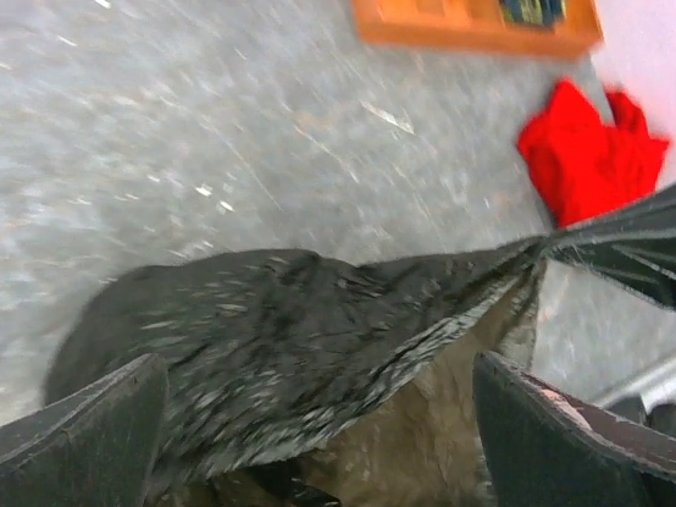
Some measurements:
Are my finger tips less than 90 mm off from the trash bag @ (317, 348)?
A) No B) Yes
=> A) No
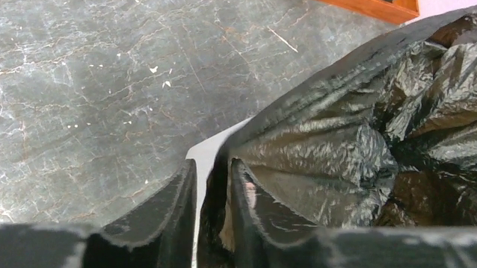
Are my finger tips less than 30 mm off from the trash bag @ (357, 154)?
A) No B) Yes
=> A) No
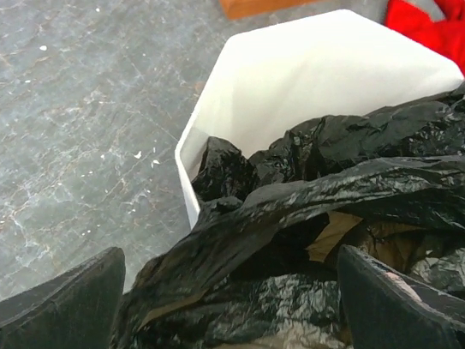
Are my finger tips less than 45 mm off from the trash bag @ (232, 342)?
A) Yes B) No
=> B) No
